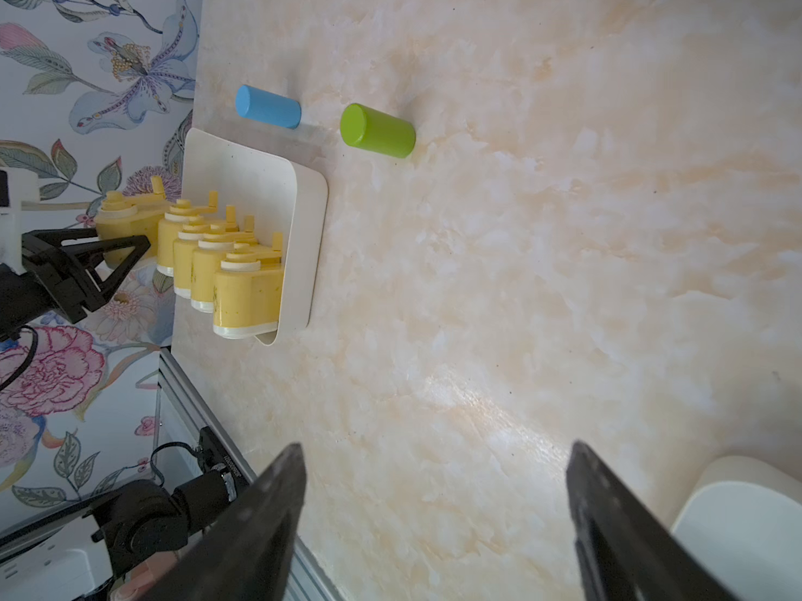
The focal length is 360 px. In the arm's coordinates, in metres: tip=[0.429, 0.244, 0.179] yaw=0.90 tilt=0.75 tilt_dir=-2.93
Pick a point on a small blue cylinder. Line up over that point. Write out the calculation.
Small blue cylinder: pixel (268, 107)
Going straight down, the gripper lands at: (591, 346)
Gap right in the picture ≈ -0.303 m
Gap up in the picture ≈ 0.194 m
Picture right, in the arm's axes = (cos(yaw), sin(yaw)) = (cos(0.90), sin(0.90)) = (0.622, 0.783)
Picture up, in the arm's axes = (-sin(yaw), cos(yaw)) = (-0.783, 0.622)
Move = gap right * picture right + gap up * picture up = -0.303 * (0.622, 0.783) + 0.194 * (-0.783, 0.622) = (-0.340, -0.117) m
Goal = tip + move = (0.429, 0.244) + (-0.340, -0.117) = (0.089, 0.127) m
Distance to move = sqrt((-0.340)^2 + (-0.117)^2) = 0.360 m
Lined up before the move (within 0.02 m)? 0.360 >= 0.02, so no
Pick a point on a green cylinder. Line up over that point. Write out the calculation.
Green cylinder: pixel (377, 132)
Going straight down, the gripper lands at: (591, 346)
Gap right in the picture ≈ -0.143 m
Gap up in the picture ≈ 0.140 m
Picture right, in the arm's axes = (cos(yaw), sin(yaw)) = (cos(0.90), sin(0.90)) = (0.622, 0.783)
Picture up, in the arm's axes = (-sin(yaw), cos(yaw)) = (-0.783, 0.622)
Move = gap right * picture right + gap up * picture up = -0.143 * (0.622, 0.783) + 0.140 * (-0.783, 0.622) = (-0.199, -0.025) m
Goal = tip + move = (0.429, 0.244) + (-0.199, -0.025) = (0.230, 0.219) m
Distance to move = sqrt((-0.199)^2 + (-0.025)^2) = 0.201 m
Lined up before the move (within 0.02 m)? 0.201 >= 0.02, so no
